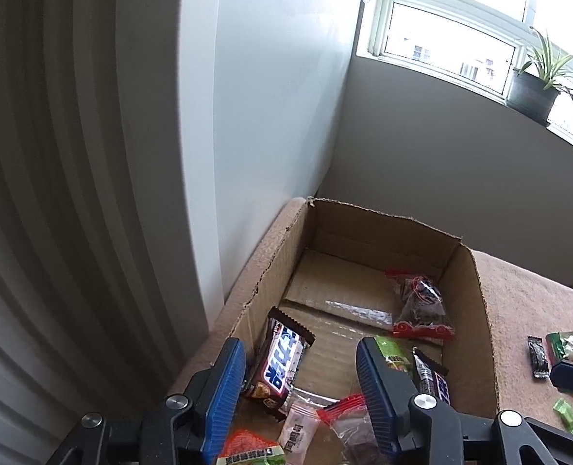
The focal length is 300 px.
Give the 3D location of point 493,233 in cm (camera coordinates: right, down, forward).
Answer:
(61.6, -1.4, 74.0)

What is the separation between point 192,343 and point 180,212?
0.500 feet

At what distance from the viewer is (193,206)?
0.163 m

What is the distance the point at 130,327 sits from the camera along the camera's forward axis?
0.291m

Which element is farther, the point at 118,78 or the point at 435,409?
the point at 118,78

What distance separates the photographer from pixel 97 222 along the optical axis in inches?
7.77

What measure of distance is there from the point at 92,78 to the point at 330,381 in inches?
9.96

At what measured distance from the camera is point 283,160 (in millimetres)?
355

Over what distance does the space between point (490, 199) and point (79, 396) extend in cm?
96.4

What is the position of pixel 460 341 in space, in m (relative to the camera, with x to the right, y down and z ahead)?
(0.141, 0.086, 0.201)

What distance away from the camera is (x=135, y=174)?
154mm

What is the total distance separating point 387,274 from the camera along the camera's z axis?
0.294 m

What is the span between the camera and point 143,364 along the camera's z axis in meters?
0.336

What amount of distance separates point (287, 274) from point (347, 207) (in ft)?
0.283

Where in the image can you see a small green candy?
[567, 413]

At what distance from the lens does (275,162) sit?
32.8 cm

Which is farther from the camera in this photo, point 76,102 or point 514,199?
point 514,199

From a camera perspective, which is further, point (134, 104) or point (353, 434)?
point (353, 434)
